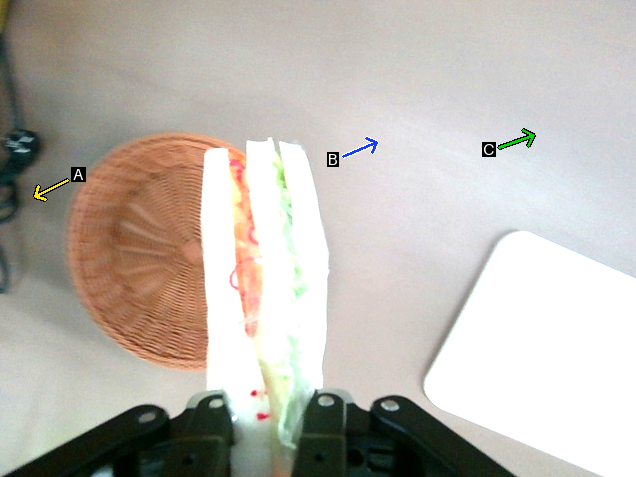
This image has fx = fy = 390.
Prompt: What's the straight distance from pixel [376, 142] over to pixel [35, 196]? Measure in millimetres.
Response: 449

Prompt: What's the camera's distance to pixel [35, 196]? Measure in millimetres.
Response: 504

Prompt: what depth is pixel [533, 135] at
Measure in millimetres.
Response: 460

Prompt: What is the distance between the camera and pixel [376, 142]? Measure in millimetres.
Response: 472

